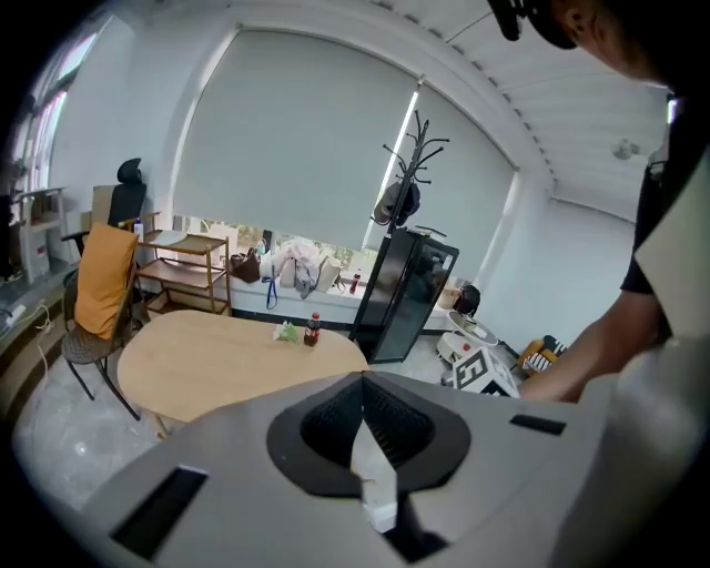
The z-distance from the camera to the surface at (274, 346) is 63.5 cm.
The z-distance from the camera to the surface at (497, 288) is 183.1 cm.
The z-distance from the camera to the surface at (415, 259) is 100.4 cm.
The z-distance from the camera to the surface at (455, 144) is 124.7 cm.
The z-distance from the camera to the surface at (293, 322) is 141.9 cm.
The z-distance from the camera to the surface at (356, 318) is 121.6 cm.
